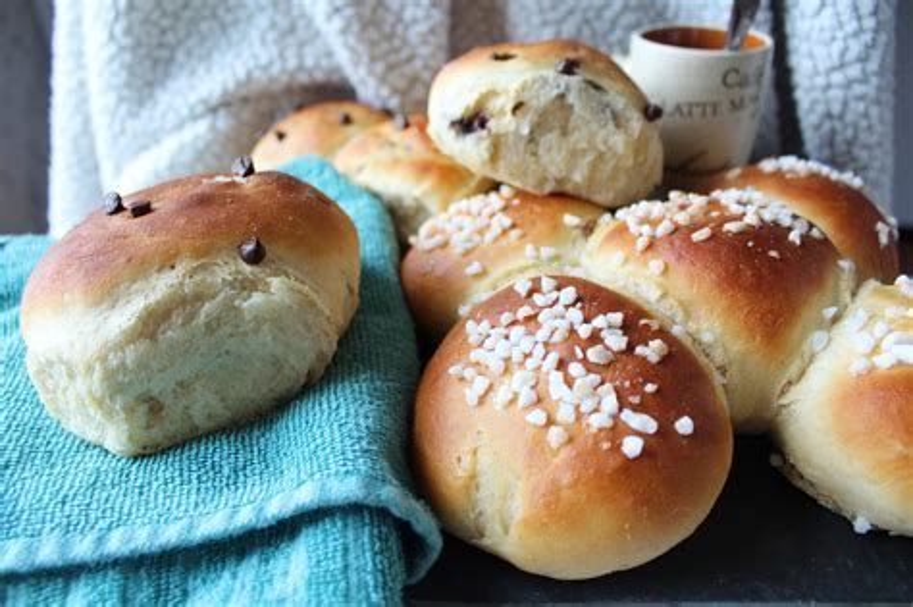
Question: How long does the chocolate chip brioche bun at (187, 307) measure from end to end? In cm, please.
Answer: It's about 10cm long.

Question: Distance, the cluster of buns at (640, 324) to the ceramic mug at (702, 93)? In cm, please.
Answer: Roughly 15cm.

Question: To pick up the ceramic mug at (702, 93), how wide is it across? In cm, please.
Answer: Roughly 6cm.

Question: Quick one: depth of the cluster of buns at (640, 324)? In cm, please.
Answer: The depth is 38cm.

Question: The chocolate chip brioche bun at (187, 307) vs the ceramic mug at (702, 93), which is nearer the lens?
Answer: The nearer one is the chocolate chip brioche bun.

